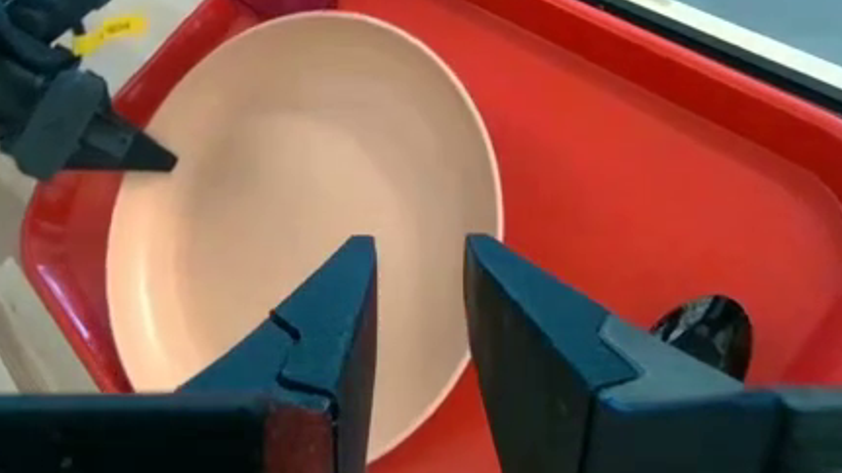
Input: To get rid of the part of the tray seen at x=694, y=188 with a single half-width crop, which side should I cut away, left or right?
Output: right
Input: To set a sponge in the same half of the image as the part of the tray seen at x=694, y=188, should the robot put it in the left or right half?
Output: right
